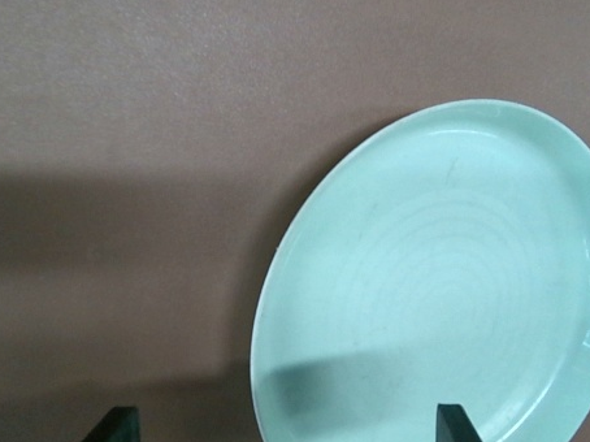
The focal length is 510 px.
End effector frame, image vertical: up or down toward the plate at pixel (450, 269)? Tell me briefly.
Up, toward the plate at pixel (450, 269).
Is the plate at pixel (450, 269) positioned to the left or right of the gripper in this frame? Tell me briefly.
Right, I think.
